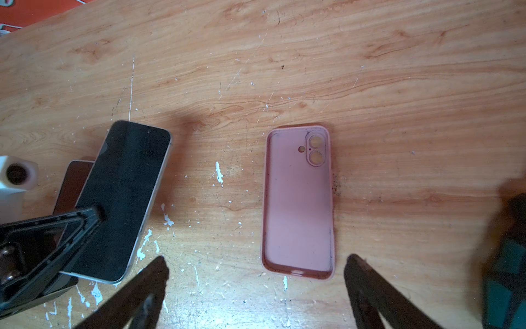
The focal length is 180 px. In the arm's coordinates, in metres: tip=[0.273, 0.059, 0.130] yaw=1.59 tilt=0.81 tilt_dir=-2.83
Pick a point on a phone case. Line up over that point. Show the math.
Phone case: pixel (297, 205)
Spot straight below the gripper: (285, 240)
Gap right in the picture ≈ 0.015 m
Gap up in the picture ≈ 0.035 m
Picture right, in the arm's axes = (cos(yaw), sin(yaw)) = (cos(1.59), sin(1.59)) = (-0.019, 1.000)
Picture up, in the arm's axes = (-sin(yaw), cos(yaw)) = (-1.000, -0.019)
Move = gap right · picture right + gap up · picture up = 0.015 · (-0.019, 1.000) + 0.035 · (-1.000, -0.019) = (-0.035, 0.014) m
Target = tip + move = (0.273, 0.059) + (-0.035, 0.014) = (0.238, 0.073) m
Length of the move = √((-0.035)² + 0.014²) = 0.038 m
Lined up before the move (within 0.02 m)? 0.038 ≥ 0.02, so no
